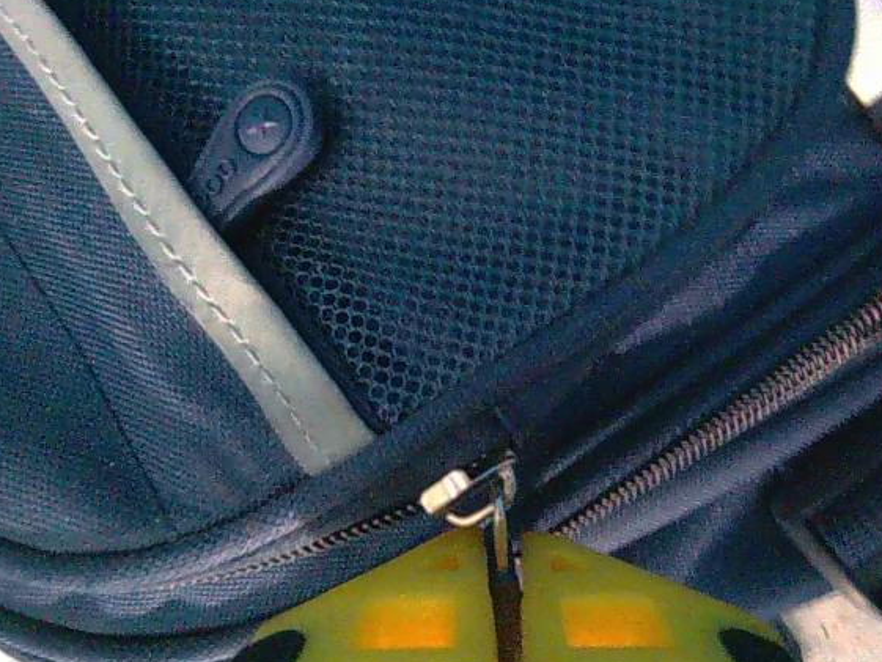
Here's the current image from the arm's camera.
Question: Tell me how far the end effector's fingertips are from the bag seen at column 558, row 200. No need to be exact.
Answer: 6 centimeters

